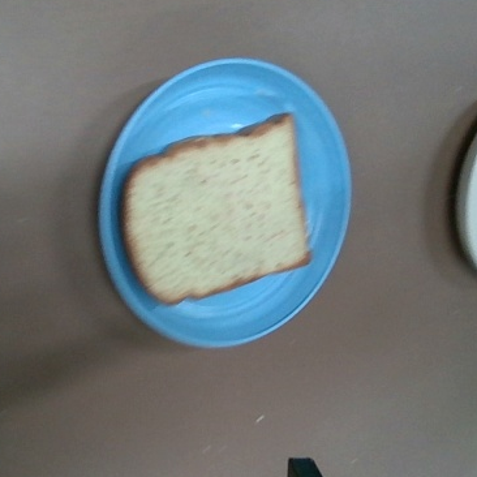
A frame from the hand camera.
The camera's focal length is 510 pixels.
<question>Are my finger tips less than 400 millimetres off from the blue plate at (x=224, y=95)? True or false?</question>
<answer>true</answer>
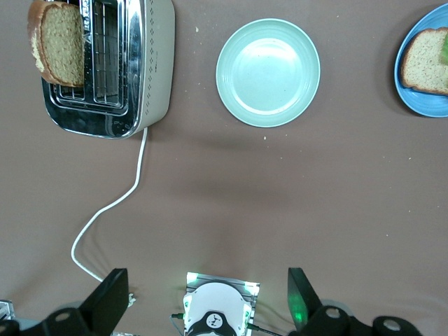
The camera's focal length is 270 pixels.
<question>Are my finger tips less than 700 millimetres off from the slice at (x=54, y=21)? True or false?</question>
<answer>true</answer>
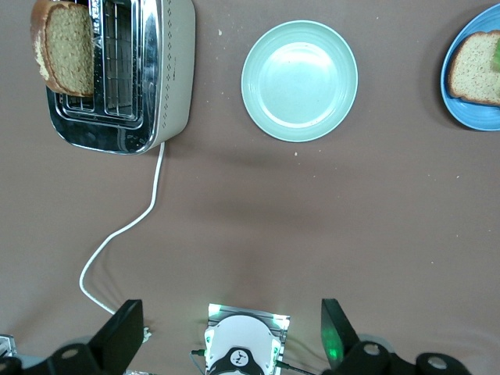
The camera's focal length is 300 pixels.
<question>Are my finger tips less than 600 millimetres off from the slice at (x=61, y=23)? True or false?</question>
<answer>true</answer>
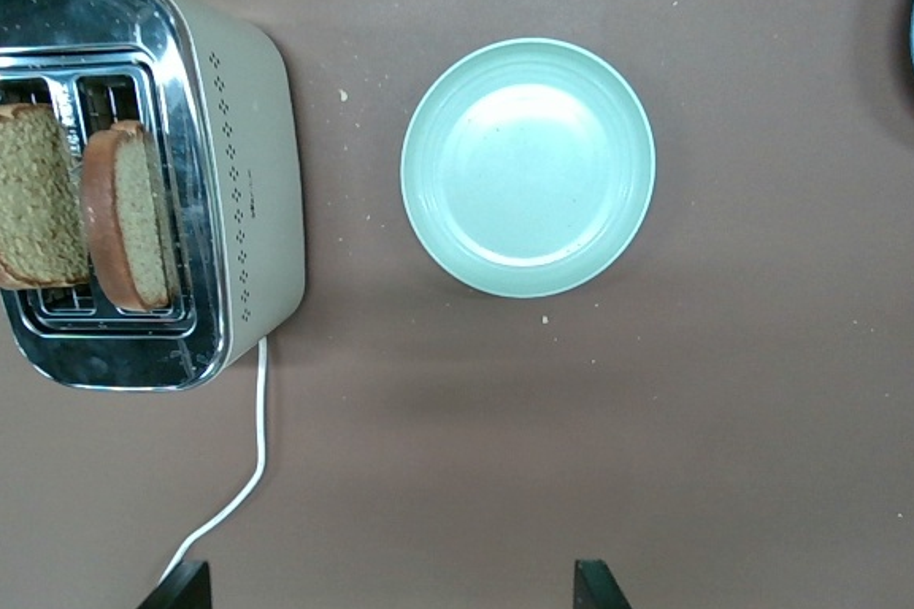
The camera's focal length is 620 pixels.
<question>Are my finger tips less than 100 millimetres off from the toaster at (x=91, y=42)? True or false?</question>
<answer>false</answer>
